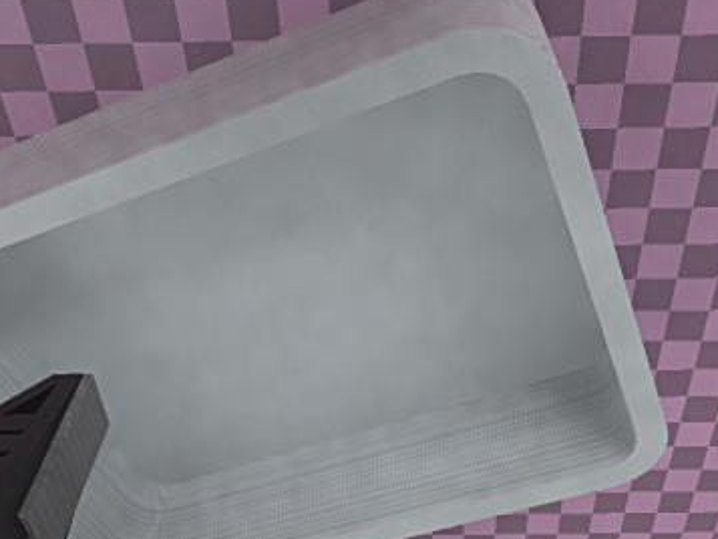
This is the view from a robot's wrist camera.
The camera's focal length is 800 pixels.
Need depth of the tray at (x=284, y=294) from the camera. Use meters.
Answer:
0.191m
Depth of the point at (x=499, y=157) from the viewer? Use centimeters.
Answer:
16.7cm
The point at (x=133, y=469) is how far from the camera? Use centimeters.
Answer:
22.8cm
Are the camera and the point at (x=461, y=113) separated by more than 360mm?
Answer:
no
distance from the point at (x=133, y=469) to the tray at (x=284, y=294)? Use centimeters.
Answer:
7.8cm
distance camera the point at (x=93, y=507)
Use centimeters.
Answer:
20.8cm
